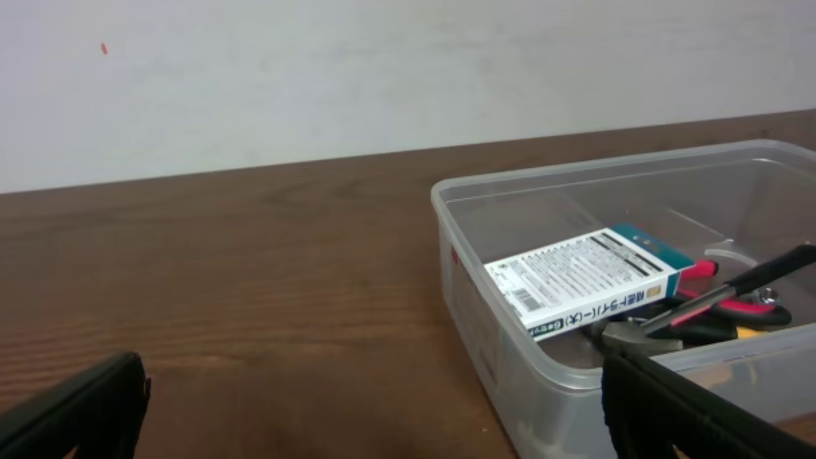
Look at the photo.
Is the black handle seen at (x=793, y=264) on the left or right of the gripper as seen in the photo?
Answer: Right
Can you tell how far the black handle seen at (x=793, y=264) is from the camera?
Answer: 30 centimeters
